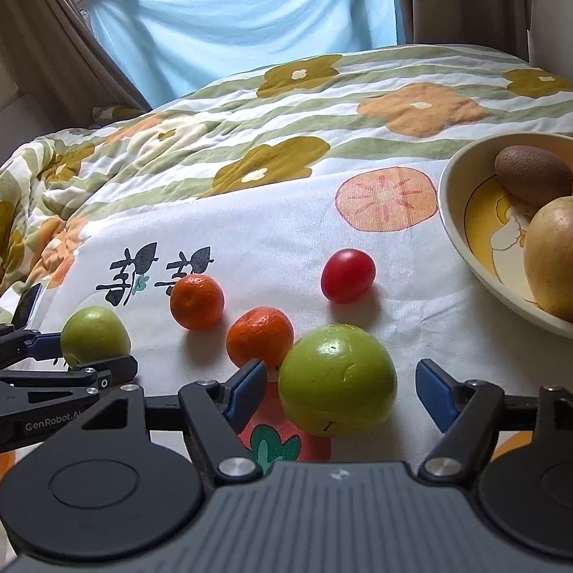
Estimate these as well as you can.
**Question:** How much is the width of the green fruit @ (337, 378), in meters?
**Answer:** 0.046 meters

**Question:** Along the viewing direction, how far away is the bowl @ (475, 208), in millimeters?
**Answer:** 239 millimeters

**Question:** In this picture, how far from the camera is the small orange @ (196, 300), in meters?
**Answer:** 0.207 meters

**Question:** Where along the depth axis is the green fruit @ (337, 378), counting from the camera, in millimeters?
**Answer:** 121 millimeters

